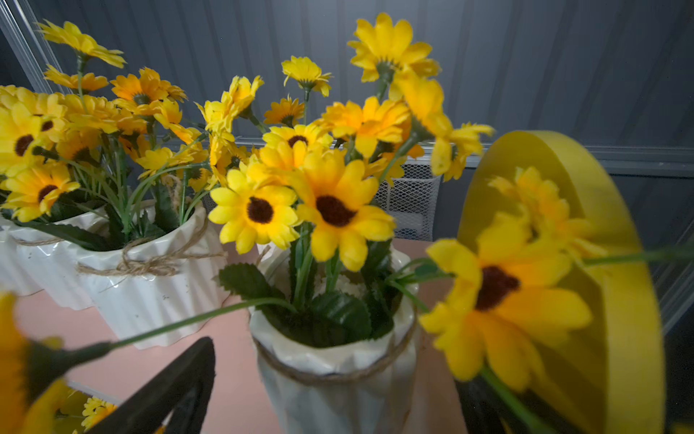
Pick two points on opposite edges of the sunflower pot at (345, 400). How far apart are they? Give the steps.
Physical size ~ 6.5 cm
Edge pixels: (260, 376), (416, 364)
Size in the image = sqrt((416 - 260)**2 + (376 - 364)**2) = 156 px
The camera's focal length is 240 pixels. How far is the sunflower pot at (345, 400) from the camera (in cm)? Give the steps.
Distance from the camera = focal length * physical size / size in the image = 240 * 6.5 / 156 = 10.0 cm
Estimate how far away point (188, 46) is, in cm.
44.9
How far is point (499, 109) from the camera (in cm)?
37.2
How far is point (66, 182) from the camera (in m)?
0.144
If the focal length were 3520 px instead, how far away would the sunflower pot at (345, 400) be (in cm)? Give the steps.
Distance from the camera = focal length * physical size / size in the image = 3520 * 6.5 / 156 = 146.7 cm
